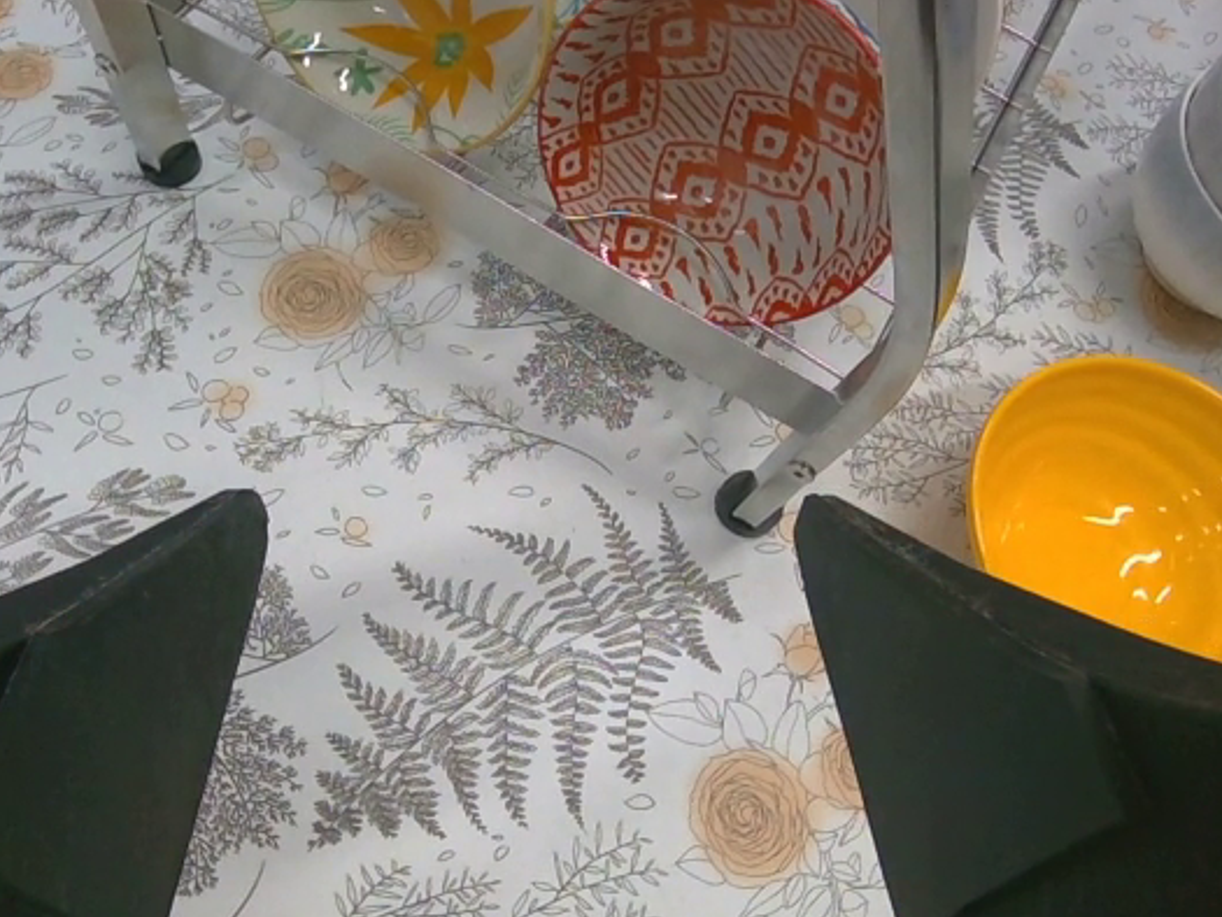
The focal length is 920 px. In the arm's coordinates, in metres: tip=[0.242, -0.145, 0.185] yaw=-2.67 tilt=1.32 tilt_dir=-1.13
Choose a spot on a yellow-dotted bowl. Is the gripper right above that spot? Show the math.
Yellow-dotted bowl: at (1132, 499)
Spot straight below the gripper: (464, 672)
Offset right in the image ≈ 0.240 m
Offset up in the image ≈ 0.064 m
Image right, in the arm's axes = (cos(yaw), sin(yaw)) = (cos(-2.67), sin(-2.67)) = (-0.891, -0.454)
Image up, in the arm's axes = (-sin(yaw), cos(yaw)) = (0.454, -0.891)
Move = offset right * image right + offset up * image up = 0.240 * (-0.891, -0.454) + 0.064 * (0.454, -0.891) = (-0.185, -0.166) m
Target = tip + move = (0.242, -0.145) + (-0.185, -0.166) = (0.057, -0.311) m
Length of the move = sqrt((-0.185)^2 + (-0.166)^2) = 0.249 m
Lined up (within 0.02 m)? 0.249 >= 0.02, so no
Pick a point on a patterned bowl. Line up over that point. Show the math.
Patterned bowl: at (708, 110)
Spot straight below the gripper: (464, 672)
Offset right in the image ≈ 0.066 m
Offset up in the image ≈ 0.164 m
Image right, in the arm's axes = (cos(yaw), sin(yaw)) = (cos(-2.67), sin(-2.67)) = (-0.891, -0.454)
Image up, in the arm's axes = (-sin(yaw), cos(yaw)) = (0.454, -0.891)
Move = offset right * image right + offset up * image up = 0.066 * (-0.891, -0.454) + 0.164 * (0.454, -0.891) = (0.016, -0.176) m
Target = tip + move = (0.242, -0.145) + (0.016, -0.176) = (0.258, -0.321) m
Length of the move = sqrt(0.016^2 + (-0.176)^2) = 0.177 m
Already lined up (within 0.02 m)? 0.177 >= 0.02, so no
